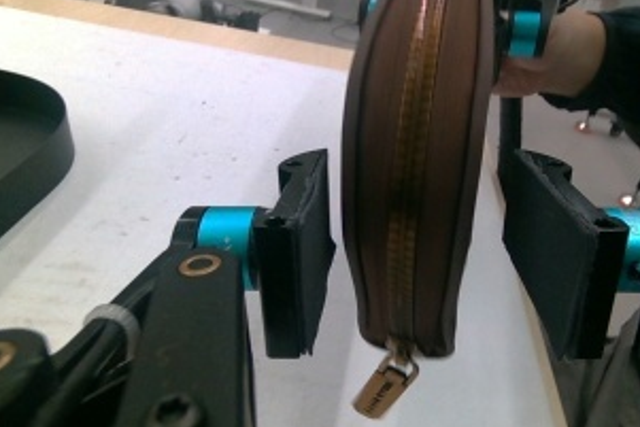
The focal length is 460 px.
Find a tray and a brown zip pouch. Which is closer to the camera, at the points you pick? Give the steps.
Tray: at (1, 147), depth ≈ 29.2 cm
Brown zip pouch: at (424, 60), depth ≈ 8.3 cm
Comparison: 8.3 < 29.2
Answer: brown zip pouch
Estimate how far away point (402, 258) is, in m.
0.088
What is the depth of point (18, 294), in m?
0.213
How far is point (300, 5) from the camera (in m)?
2.518
